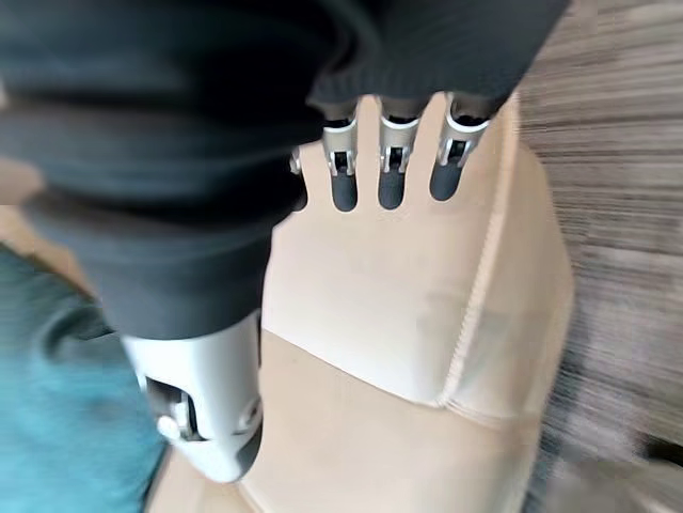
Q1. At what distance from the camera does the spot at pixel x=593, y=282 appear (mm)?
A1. Roughly 525 mm.

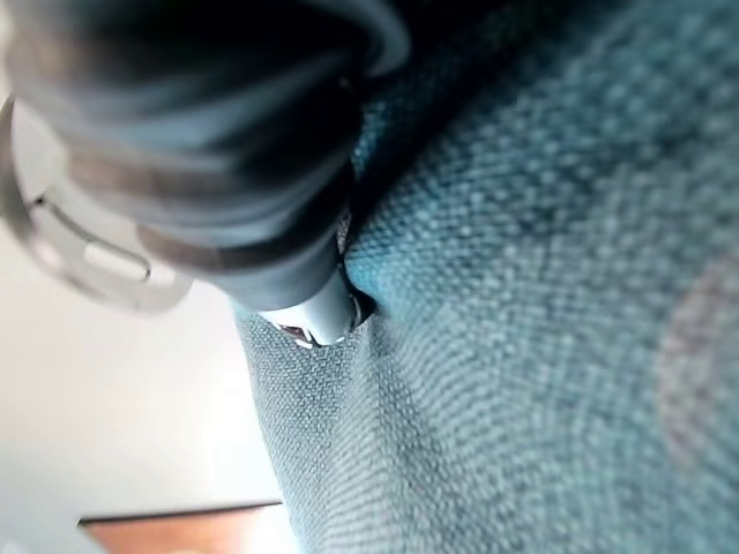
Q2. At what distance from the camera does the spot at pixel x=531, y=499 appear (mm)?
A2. Roughly 68 mm.

